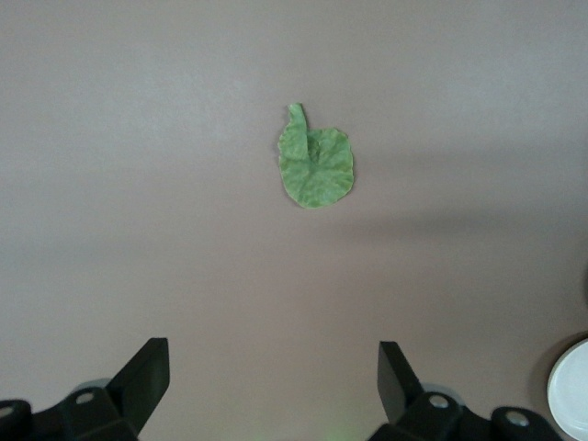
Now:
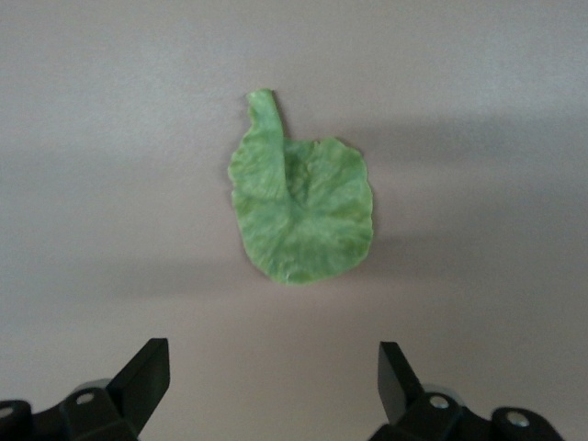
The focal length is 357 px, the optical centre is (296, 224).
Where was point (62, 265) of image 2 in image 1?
[183, 200]
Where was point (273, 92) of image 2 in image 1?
[301, 104]
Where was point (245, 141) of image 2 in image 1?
[287, 129]
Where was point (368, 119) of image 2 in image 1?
[350, 117]
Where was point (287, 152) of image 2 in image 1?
[308, 135]
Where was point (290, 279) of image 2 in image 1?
[309, 205]
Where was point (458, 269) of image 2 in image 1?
[402, 199]
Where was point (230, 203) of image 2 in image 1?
[277, 163]
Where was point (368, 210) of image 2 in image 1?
[350, 165]
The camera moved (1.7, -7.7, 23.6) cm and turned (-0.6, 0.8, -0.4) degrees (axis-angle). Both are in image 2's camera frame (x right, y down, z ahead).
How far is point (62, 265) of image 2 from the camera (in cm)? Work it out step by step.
Same point in image 1: (183, 200)
Lens distortion: small
Corrected for the turn = (183, 200) rotated by (0.6, -0.8, 0.4) degrees = (178, 195)
Shift in x = 178 - 62 = 116 px
Pixels from centre = 178 - 296 = -118 px
Depth = (focal length * move right - pixels from centre * move ahead) / shift = (357 * 1.7 - (-118) * 23.6) / 116 = (606.9 - (-2784.8)) / 116 = 3391.7 / 116 = 29.2 cm
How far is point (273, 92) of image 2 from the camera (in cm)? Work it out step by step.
Same point in image 1: (301, 104)
Lens distortion: small
Corrected for the turn = (301, 104) rotated by (0.6, -0.8, 0.4) degrees = (297, 100)
Shift in x = 297 - 273 = 24 px
Pixels from centre = 297 - 296 = 1 px
Depth = (focal length * move right - pixels from centre * move ahead) / shift = (357 * 1.7 - 1 * 23.6) / 24 = (606.9 - 23.6) / 24 = 583.3 / 24 = 24.3 cm
